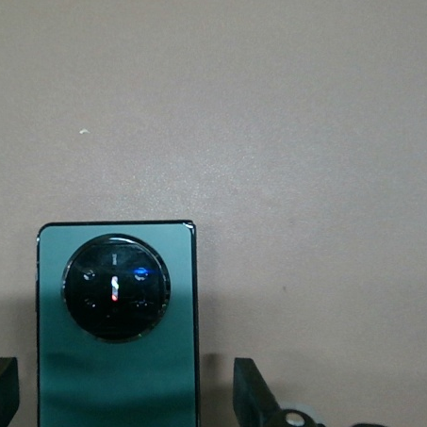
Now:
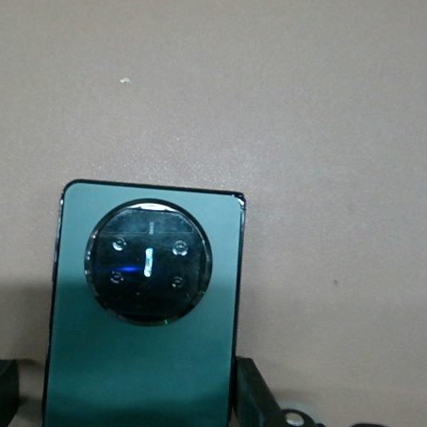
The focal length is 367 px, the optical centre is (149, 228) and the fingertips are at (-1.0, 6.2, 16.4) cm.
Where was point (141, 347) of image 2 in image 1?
[116, 360]
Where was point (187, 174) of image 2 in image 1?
[144, 207]
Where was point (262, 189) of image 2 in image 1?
[212, 214]
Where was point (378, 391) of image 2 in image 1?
[335, 378]
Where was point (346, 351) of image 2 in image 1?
[300, 347]
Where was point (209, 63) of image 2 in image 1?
[156, 108]
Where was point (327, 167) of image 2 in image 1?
[268, 188]
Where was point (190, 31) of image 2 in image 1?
[137, 81]
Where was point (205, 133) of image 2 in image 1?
[157, 169]
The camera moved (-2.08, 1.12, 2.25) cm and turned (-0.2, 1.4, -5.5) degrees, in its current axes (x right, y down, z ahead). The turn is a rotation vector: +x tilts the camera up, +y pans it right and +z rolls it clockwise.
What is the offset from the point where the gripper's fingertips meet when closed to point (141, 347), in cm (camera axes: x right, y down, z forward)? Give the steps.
Match in image 1: (116, 360)
Lens distortion: small
With the camera's turn undone = (116, 360) rotated by (0.2, -1.4, 5.5) degrees = (95, 355)
Parallax in x = 95 - 141 = -46 px
Pixels from centre = 95 - 149 = -54 px
Depth = (focal length × move right - pixels from centre × move ahead) / parallax = (367 × (-2.08) - (-54) × 2.25) / (-46) = (-763.36 - (-121.5)) / (-46) = -641.86 / (-46) = 14.0 cm
Right of the camera = (x - centre x) × depth / focal length = (141 - 149) × 14.0 / 367 = -0.3 cm
Down from the camera = (y - centre y) × depth / focal length = (347 - 228) × 14.0 / 367 = 4.5 cm
From the fingertips = (right, down, depth) - fingertips = (-0.3, 4.5, 14.0) - (-1.0, 6.2, 16.4) = (0.7, -1.7, -2.4) cm
Between the fingers? no
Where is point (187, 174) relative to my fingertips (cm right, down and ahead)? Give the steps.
Match in image 1: (144, 207)
Lens distortion: small
With the camera's turn undone = (144, 207) rotated by (0.2, -1.4, 5.5) degrees = (137, 205)
Parallax in x = 137 - 187 = -50 px
Pixels from centre = 137 - 149 = -12 px
Depth = (focal length × move right - pixels from centre × move ahead) / parallax = (367 × (-2.08) - (-12) × 2.25) / (-50) = (-763.36 - (-27)) / (-50) = -736.36 / (-50) = 14.7 cm
Right of the camera = (x - centre x) × depth / focal length = (187 - 149) × 14.7 / 367 = 1.5 cm
Down from the camera = (y - centre y) × depth / focal length = (174 - 228) × 14.7 / 367 = -2.2 cm
From the fingertips = (right, down, depth) - fingertips = (1.5, -2.2, 14.7) - (-1.0, 6.2, 16.4) = (2.5, -8.4, -1.7) cm
Between the fingers? no
